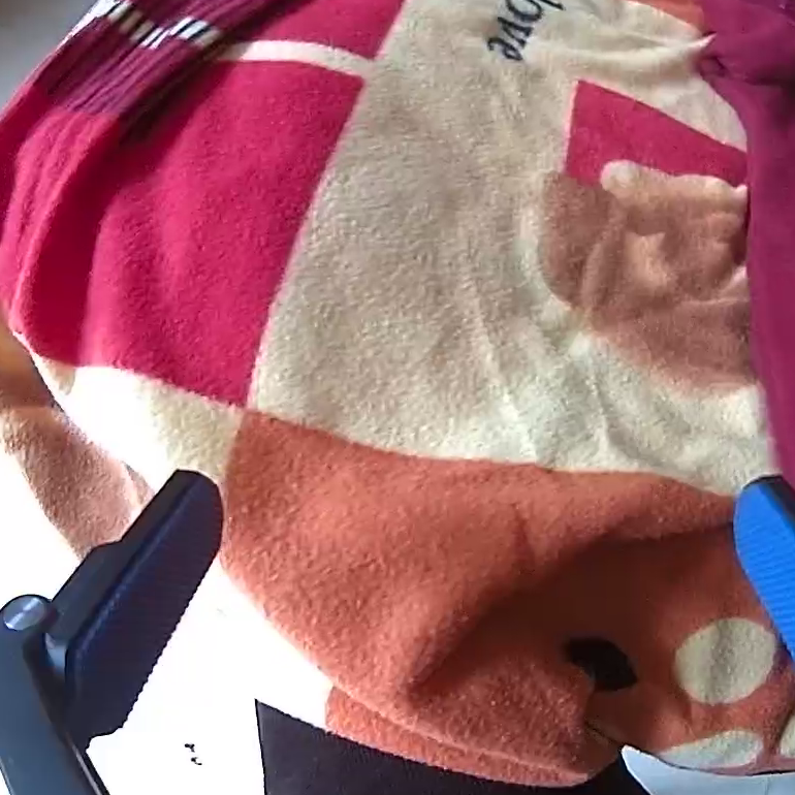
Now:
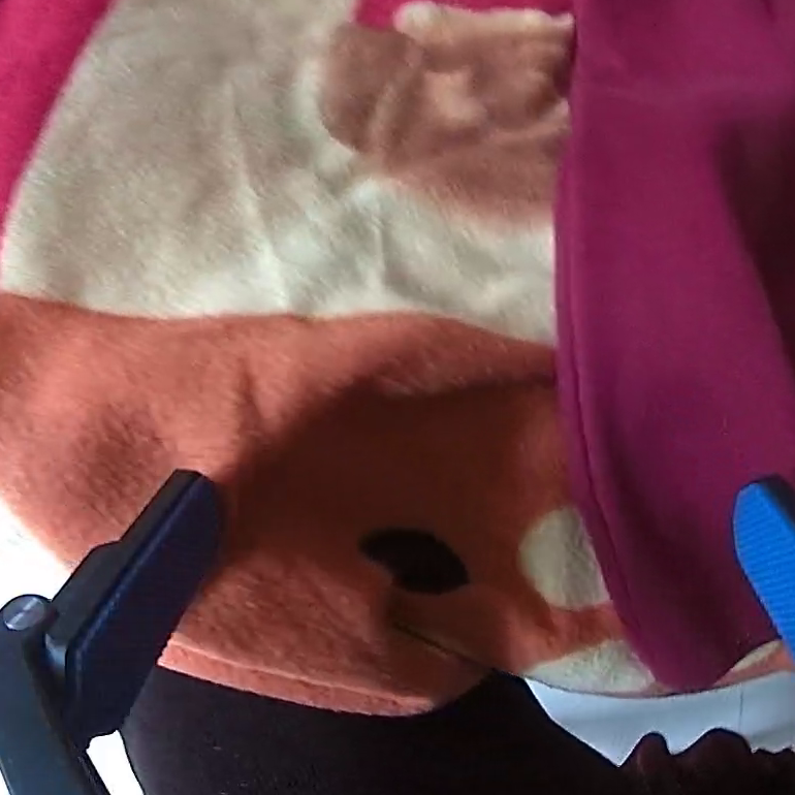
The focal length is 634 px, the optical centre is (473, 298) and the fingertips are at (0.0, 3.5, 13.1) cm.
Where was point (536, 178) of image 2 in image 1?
[720, 347]
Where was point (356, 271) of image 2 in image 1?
[586, 428]
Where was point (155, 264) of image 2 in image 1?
[409, 404]
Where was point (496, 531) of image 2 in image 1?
[662, 641]
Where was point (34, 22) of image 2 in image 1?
[263, 127]
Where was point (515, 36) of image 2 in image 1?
[701, 204]
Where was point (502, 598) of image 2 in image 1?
[659, 695]
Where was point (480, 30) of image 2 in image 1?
[672, 194]
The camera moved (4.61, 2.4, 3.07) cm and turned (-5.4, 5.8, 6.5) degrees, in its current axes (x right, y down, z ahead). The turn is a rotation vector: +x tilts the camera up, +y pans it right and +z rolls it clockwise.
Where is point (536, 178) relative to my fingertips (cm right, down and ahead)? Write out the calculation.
Same point in image 1: (720, 347)
Lens distortion: too large to triangulate
Depth ≈ 18.5 cm
Right of the camera = (x − centre x) × depth ÷ focal length = (536 − 473) × 18.5 ÷ 634 = 1.8 cm
Down from the camera = (y − centre y) × depth ÷ focal length = (178 − 298) × 18.5 ÷ 634 = -3.5 cm
From the fingertips = (right, down, depth) − fingertips = (1.8, -3.5, 18.5) − (0.0, 3.5, 13.1) = (1.8, -7.0, 5.4) cm
If I closed now, would that point be between the fingertips? no
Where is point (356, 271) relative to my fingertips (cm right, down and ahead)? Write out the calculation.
Same point in image 1: (586, 428)
Lens distortion: small
Without the rotation = (586, 428) rotated by (5.4, -5.8, -6.5) degrees = (530, 356)
Parallax in x = 530 − 356 = 174 px
Pixels from centre = 530 − 473 = 57 px
Depth = (focal length × move right − pixels from centre × move ahead) ÷ parallax = (634 × 4.61 − 57 × 3.07) ÷ 174 = (2922.74 − 174.99) ÷ 174 = 2747.75 ÷ 174 = 15.8 cm
Right of the camera = (x − centre x) × depth ÷ focal length = (356 − 473) × 15.8 ÷ 634 = -2.9 cm
Down from the camera = (y − centre y) × depth ÷ focal length = (271 − 298) × 15.8 ÷ 634 = -0.7 cm
From the fingertips = (right, down, depth) − fingertips = (-2.9, -0.7, 15.8) − (0.0, 3.5, 13.1) = (-2.9, -4.2, 2.7) cm
If I closed now, would that point be between the fingertips? no
